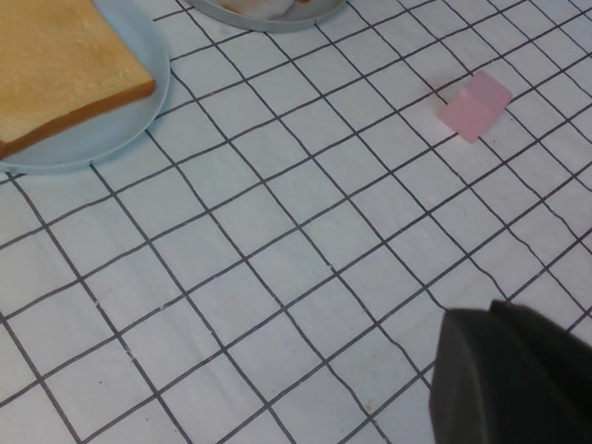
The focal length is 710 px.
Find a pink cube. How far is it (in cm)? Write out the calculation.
Pixel: (474, 109)
Edges: (455, 131), (498, 81)
Size in pixels = sqrt((498 - 455)^2 + (131 - 81)^2) = 66 px
Actual size: about 5.4 cm
Distance = focal length * actual size / size in pixels = 710 * 5.4 / 66 = 58.1 cm
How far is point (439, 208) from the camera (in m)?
0.544
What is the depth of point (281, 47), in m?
0.611
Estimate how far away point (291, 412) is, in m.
0.413
